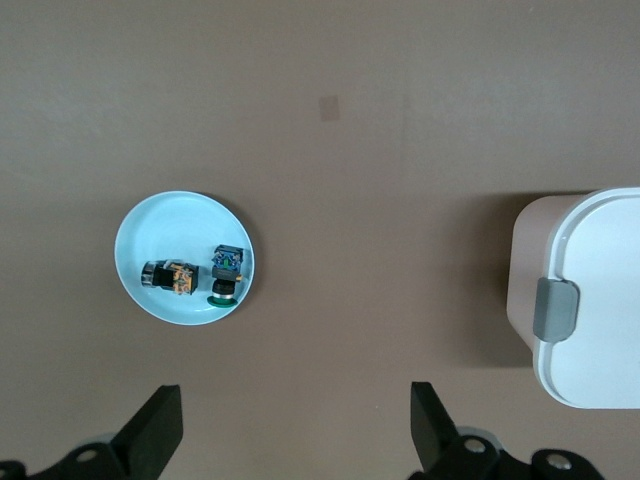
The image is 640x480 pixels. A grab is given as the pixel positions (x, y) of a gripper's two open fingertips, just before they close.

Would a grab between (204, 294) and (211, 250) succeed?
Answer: No

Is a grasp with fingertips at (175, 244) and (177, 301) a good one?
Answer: Yes

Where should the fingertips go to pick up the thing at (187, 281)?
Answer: [[170, 293], [179, 252]]

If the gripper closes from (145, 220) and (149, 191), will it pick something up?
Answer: No

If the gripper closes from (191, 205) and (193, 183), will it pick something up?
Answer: Yes

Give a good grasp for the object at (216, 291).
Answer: [[207, 265], [265, 260]]

